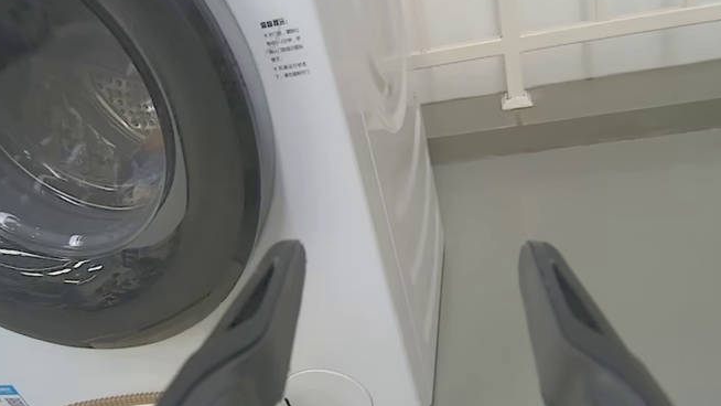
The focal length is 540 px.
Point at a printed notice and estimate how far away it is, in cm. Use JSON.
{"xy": [286, 50], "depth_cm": 40.6}
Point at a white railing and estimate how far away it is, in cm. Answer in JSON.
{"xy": [599, 30], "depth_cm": 114.6}
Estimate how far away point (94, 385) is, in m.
0.615
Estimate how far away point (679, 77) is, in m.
1.202
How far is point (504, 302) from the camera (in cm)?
78.2
